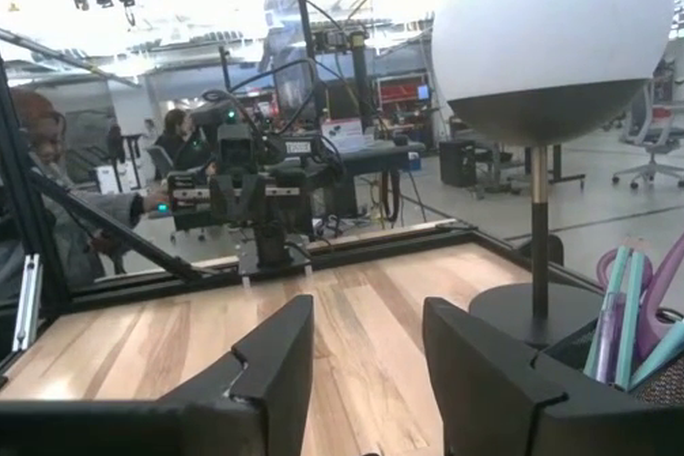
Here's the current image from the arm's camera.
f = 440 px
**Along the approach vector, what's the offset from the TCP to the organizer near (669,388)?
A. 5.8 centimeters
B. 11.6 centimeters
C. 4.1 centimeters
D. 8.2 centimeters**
B

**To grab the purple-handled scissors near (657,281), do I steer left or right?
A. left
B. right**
B

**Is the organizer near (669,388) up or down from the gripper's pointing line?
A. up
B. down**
B

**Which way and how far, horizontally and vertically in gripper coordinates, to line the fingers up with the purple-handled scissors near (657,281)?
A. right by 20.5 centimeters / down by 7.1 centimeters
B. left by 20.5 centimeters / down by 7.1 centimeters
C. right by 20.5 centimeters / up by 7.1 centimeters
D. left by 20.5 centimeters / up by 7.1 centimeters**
A

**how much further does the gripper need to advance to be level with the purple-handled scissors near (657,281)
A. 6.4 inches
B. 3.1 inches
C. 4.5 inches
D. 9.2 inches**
A

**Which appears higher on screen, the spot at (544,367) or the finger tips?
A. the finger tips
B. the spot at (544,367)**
A

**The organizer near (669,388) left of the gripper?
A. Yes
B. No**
B

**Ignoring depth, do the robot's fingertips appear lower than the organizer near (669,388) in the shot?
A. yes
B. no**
B

